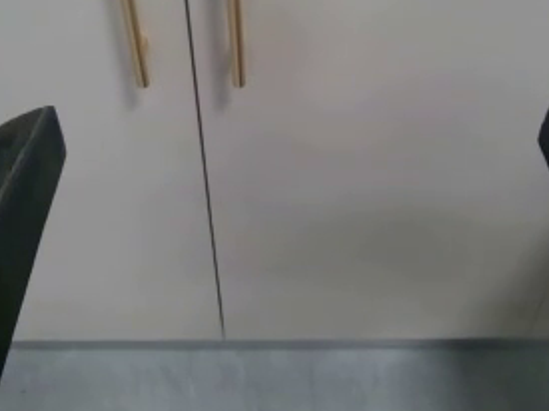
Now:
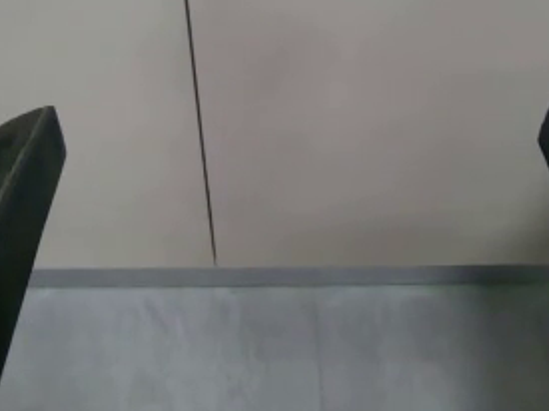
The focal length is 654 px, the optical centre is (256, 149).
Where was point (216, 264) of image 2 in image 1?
[223, 335]
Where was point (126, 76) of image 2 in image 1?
[150, 200]
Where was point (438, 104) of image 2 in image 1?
[415, 218]
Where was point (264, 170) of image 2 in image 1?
[266, 266]
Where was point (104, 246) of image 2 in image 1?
[127, 323]
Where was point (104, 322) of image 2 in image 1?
[125, 382]
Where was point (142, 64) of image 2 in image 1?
[164, 191]
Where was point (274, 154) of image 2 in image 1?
[275, 255]
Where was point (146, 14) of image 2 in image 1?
[168, 156]
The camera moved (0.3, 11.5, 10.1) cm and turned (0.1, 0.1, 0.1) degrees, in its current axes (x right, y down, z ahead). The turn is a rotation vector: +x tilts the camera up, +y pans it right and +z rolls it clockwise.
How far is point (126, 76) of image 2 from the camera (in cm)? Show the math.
In image 1: (150, 200)
Lens distortion: small
Corrected for the turn = (150, 200) rotated by (-0.1, -0.1, -0.1) degrees = (149, 201)
Disparity in y = 201 - 76 = 125 px
Pixels from centre = 201 - 149 = 52 px
Depth = (focal length * move down - pixels from centre * move ahead) / disparity = (654 * 11.5 - 52 * 10.1) / 125 = (7521 - 525.2) / 125 = 6995.8 / 125 = 56.0 cm
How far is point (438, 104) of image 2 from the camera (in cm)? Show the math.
In image 1: (415, 218)
Lens distortion: small
Corrected for the turn = (415, 218) rotated by (-0.1, -0.1, -0.1) degrees = (414, 219)
Disparity in y = 219 - 104 = 115 px
Pixels from centre = 219 - 149 = 70 px
Depth = (focal length * move down - pixels from centre * move ahead) / disparity = (654 * 11.5 - 70 * 10.1) / 115 = (7521 - 707) / 115 = 6814 / 115 = 59.3 cm
